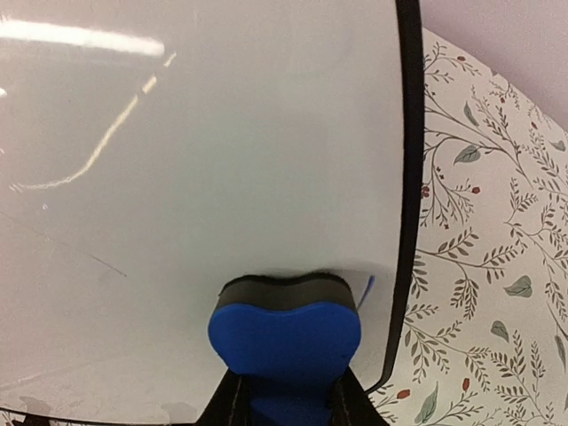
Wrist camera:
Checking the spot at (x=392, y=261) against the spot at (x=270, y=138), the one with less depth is the spot at (x=270, y=138).
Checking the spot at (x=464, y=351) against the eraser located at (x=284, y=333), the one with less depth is the eraser located at (x=284, y=333).
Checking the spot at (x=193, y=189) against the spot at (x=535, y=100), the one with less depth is the spot at (x=193, y=189).
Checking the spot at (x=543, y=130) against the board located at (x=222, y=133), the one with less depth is the board located at (x=222, y=133).
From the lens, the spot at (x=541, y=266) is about 18.8 cm away.
